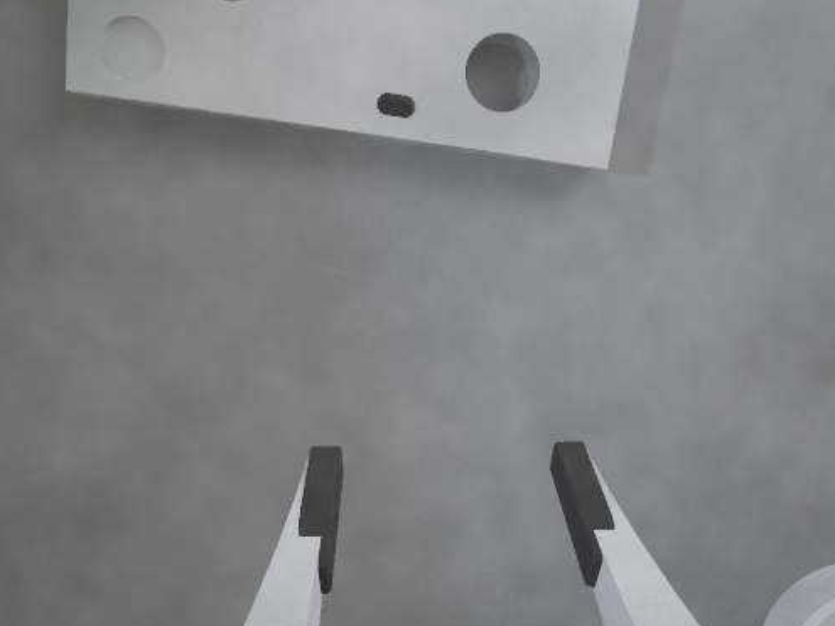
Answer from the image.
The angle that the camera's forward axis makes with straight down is 14°.
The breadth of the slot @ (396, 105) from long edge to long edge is 0.9 centimeters.
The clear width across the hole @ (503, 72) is 3.0 centimeters.
